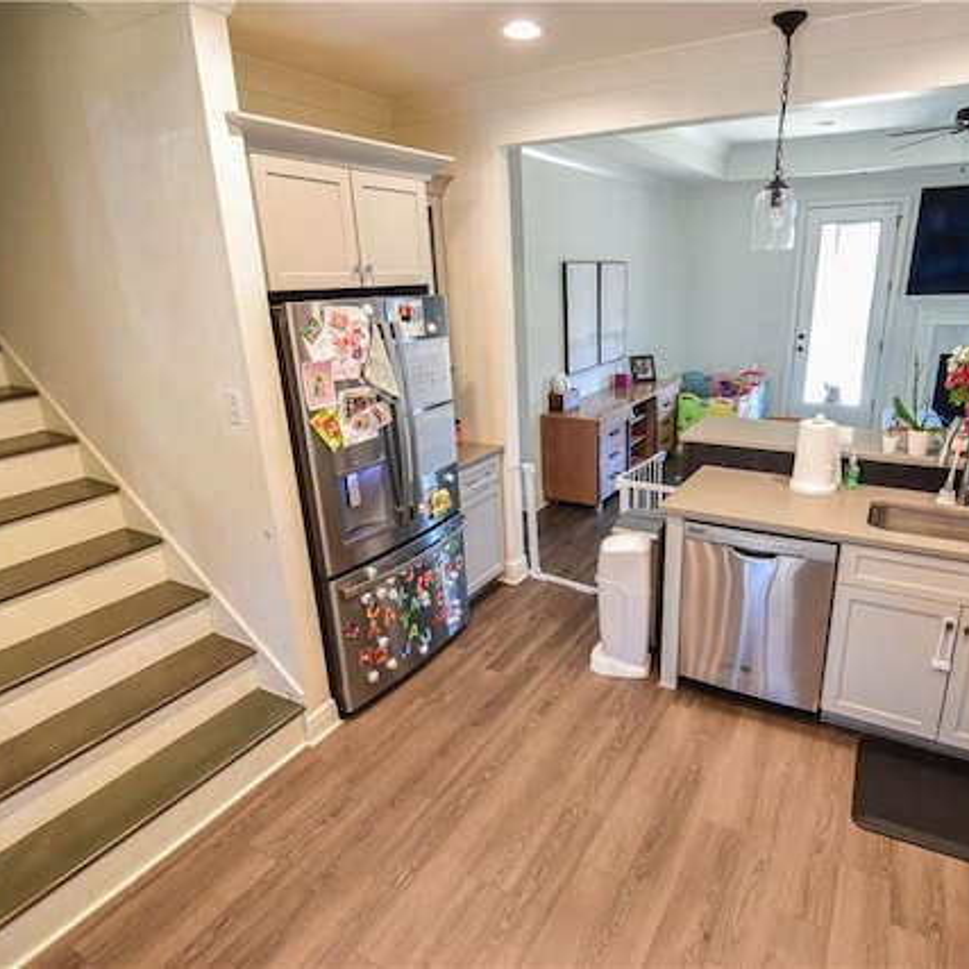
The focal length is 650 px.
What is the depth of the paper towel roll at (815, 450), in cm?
263.9
